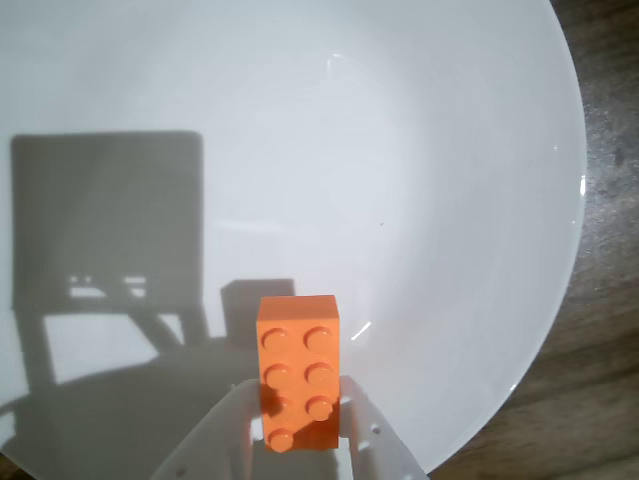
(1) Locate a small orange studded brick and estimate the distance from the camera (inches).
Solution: <299, 368>, 3.4 inches
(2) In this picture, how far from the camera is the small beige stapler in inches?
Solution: Can't see any small beige stapler
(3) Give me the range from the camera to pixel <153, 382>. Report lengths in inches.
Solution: 4.5
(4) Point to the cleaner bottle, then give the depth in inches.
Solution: Cleaner bottle not visible
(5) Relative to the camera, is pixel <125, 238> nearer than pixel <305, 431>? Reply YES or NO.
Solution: NO
